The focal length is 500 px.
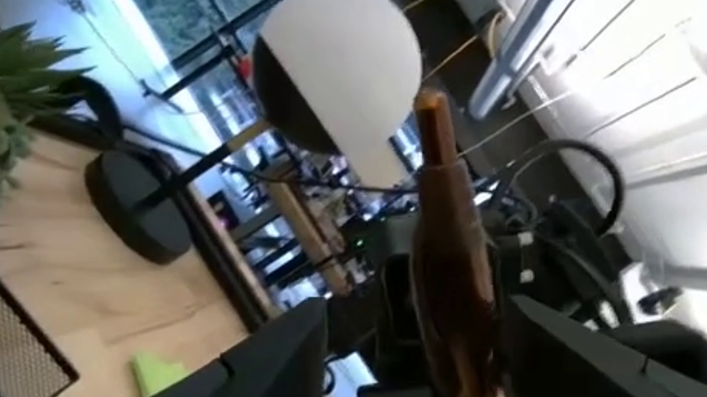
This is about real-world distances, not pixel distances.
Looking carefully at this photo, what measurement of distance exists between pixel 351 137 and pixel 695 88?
3.002m

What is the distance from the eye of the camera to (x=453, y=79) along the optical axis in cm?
430.4

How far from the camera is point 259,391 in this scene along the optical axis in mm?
63

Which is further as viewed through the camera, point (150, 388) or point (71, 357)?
point (150, 388)

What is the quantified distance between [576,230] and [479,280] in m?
0.182

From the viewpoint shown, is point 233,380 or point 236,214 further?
point 236,214

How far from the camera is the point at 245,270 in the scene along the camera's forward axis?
87.9 centimetres

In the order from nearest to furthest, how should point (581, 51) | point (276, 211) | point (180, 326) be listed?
point (180, 326) < point (276, 211) < point (581, 51)

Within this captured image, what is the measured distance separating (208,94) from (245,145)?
421.0 cm

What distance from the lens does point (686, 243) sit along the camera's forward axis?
3.666 meters

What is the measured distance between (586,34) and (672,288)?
2.224 meters

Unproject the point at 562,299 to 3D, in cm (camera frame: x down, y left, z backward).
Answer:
(5.3, -11.0, -25.3)

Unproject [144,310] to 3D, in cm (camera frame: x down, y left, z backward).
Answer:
(11.3, 21.1, -50.4)

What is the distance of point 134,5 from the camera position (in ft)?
15.138

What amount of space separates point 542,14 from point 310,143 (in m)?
2.427

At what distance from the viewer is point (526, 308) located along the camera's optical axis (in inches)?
3.71

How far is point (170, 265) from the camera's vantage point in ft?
2.053

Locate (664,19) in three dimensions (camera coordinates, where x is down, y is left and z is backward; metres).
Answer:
(-0.958, -1.665, -2.654)

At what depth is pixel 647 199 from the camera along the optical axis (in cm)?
378.1

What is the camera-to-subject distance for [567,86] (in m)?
3.834

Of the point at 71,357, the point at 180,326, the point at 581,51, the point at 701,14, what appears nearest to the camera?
the point at 71,357

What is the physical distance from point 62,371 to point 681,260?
453.4 centimetres

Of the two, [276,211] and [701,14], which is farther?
[701,14]
